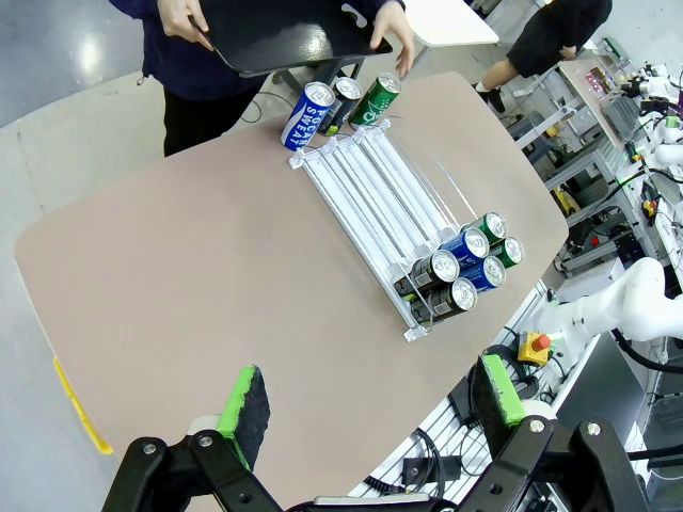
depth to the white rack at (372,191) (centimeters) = 71.1
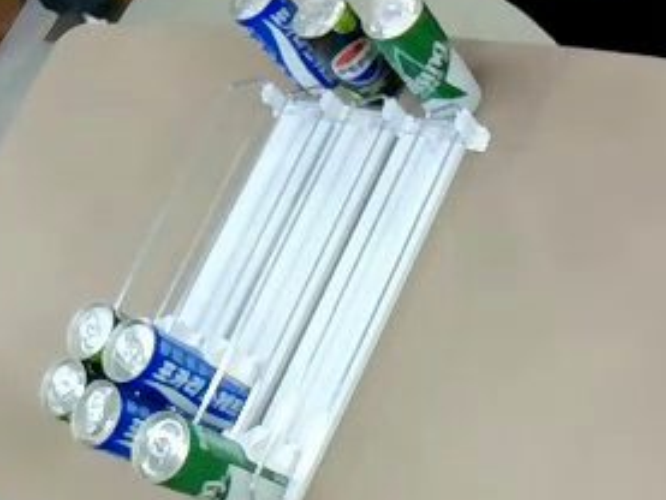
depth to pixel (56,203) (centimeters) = 102.2
